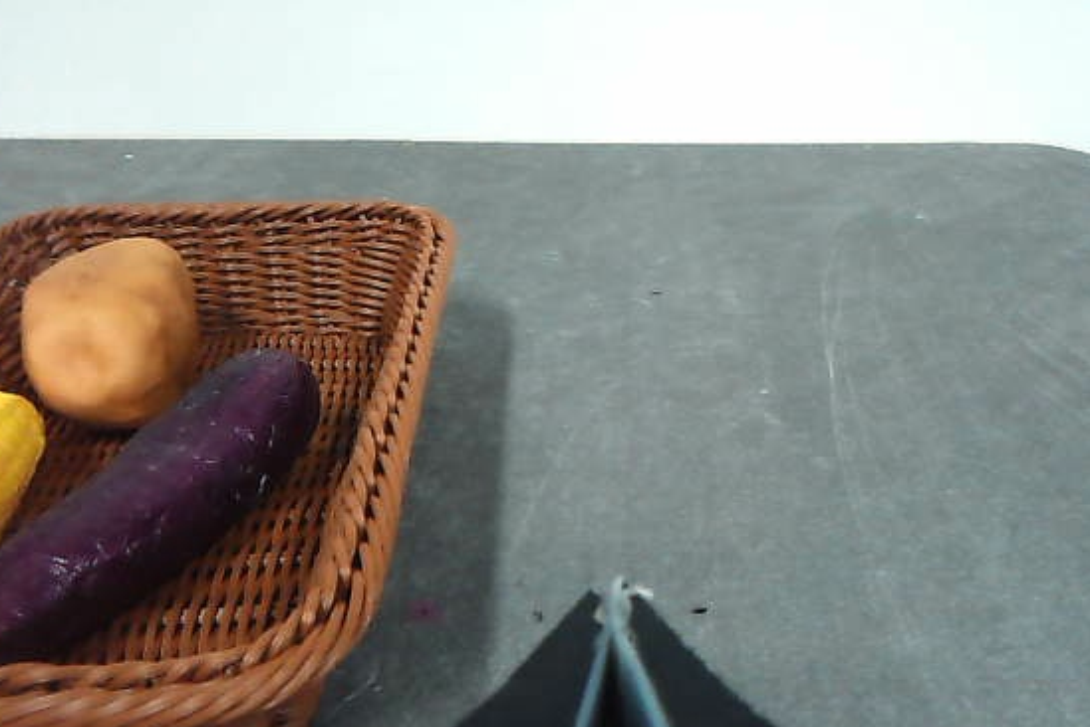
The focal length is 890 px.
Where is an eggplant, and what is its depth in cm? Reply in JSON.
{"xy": [189, 475], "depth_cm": 27.1}
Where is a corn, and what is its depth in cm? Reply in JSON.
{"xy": [6, 449], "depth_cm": 28.2}
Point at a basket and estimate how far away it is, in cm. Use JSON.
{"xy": [205, 678], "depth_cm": 18.7}
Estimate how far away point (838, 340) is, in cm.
45.3
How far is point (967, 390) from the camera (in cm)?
41.4
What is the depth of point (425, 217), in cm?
39.7
